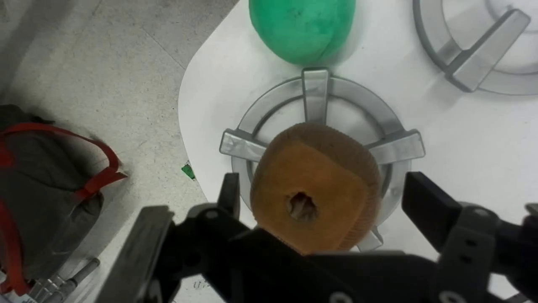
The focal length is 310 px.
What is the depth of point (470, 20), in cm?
18.9
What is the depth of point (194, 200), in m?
0.80
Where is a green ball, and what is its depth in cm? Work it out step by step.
Pixel: (303, 26)
Opposite edges: (257, 32), (349, 32)
Apparent span = 349 - 257 = 92 px
True span ≈ 5.2 cm
Depth = focal length * true span / apparent span = 310 * 5.2 / 92 = 17.5 cm
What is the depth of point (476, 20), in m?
0.19
